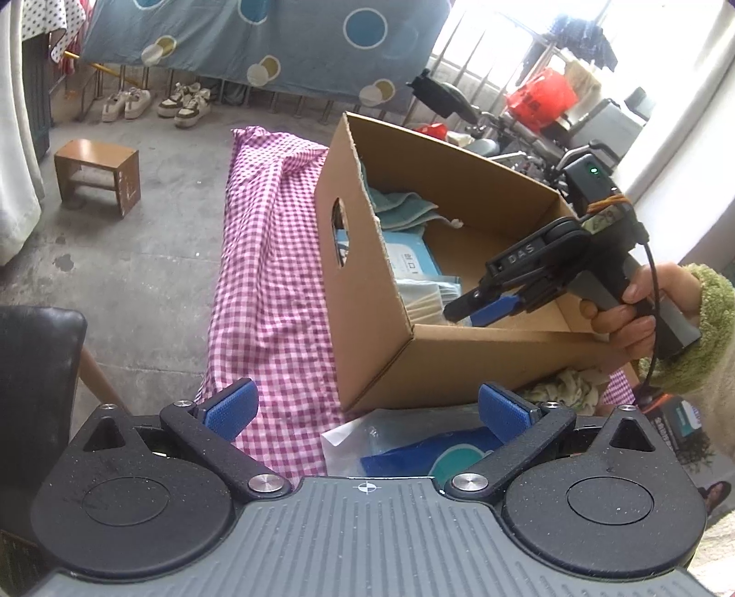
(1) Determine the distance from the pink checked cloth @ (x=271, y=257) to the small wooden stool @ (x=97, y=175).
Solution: 90.6 centimetres
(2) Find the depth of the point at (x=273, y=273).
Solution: 30.2 centimetres
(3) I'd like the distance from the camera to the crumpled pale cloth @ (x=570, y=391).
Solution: 25.4 centimetres
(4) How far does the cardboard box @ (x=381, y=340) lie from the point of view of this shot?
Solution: 19.8 centimetres
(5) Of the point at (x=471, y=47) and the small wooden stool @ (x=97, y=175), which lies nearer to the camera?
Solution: the small wooden stool @ (x=97, y=175)
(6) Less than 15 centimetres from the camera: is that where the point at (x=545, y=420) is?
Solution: yes
